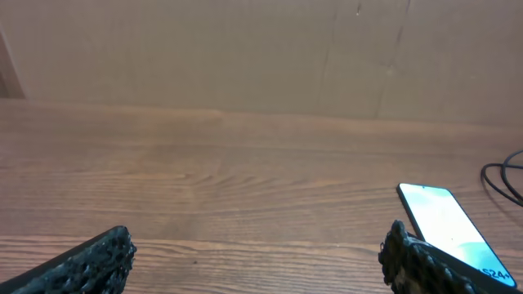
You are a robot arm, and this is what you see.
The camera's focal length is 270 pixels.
Prompt: What's the left-right separation from the fingertips to the phone? Measure in inches.
Response: 9.0 to the right

Prompt: Distance from the jaw tips to the phone along the approach axis? Measure in inches. Number only.
Response: 7.2

